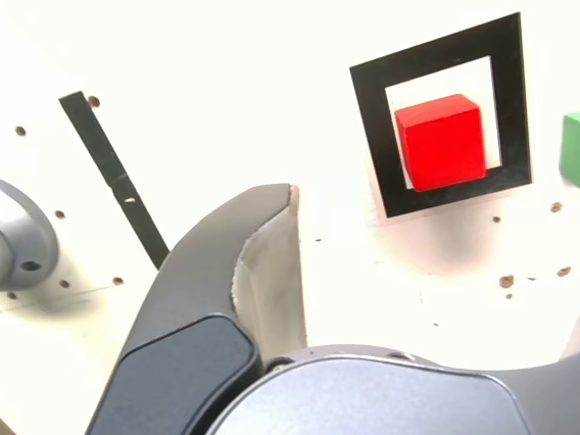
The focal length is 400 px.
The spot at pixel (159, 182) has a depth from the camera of 29.2 centimeters.
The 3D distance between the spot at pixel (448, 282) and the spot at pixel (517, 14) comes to 18.3 centimeters.
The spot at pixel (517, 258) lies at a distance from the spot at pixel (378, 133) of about 14.2 centimeters.
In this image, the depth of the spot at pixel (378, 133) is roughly 25.9 centimeters.
